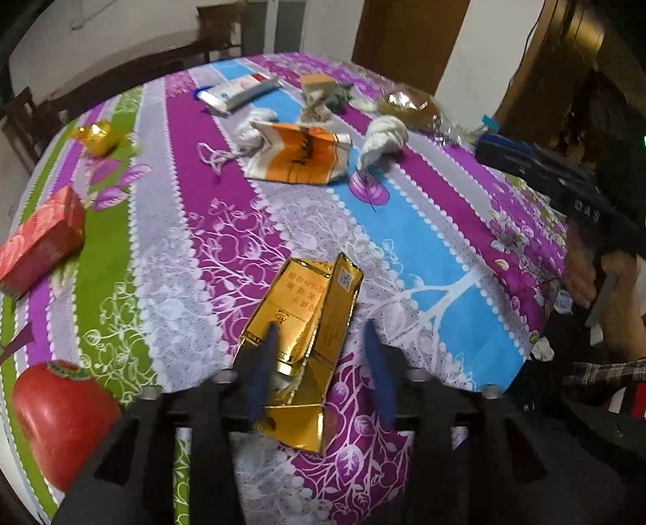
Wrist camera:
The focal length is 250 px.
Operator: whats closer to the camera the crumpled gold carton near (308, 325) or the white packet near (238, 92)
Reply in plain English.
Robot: The crumpled gold carton sits closer.
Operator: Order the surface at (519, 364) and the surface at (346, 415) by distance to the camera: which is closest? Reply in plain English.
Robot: It looks like the surface at (346, 415) is nearer.
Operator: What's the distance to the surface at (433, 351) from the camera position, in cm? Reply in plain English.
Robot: It's roughly 14.7 cm from the lens.
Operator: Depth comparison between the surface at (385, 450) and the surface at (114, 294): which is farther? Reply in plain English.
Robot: The surface at (114, 294), I'd say.
